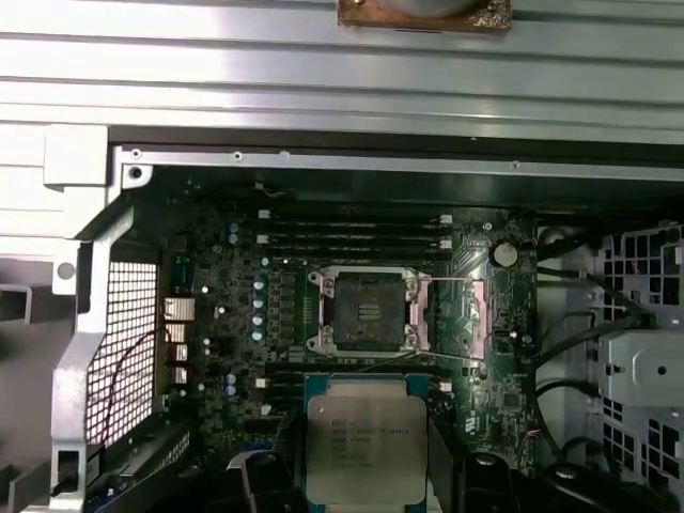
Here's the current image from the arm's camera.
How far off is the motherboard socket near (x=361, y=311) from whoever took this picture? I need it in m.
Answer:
0.354 m
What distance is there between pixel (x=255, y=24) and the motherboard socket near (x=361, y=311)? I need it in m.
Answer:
0.275 m
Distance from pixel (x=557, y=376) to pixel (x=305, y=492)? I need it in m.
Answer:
0.302 m
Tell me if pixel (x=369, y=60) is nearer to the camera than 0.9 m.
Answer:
yes
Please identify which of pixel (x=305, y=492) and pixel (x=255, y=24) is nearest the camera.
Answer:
pixel (x=305, y=492)
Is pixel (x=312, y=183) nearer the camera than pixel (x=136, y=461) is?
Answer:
no
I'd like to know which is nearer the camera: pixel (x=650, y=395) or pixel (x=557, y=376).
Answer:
pixel (x=650, y=395)
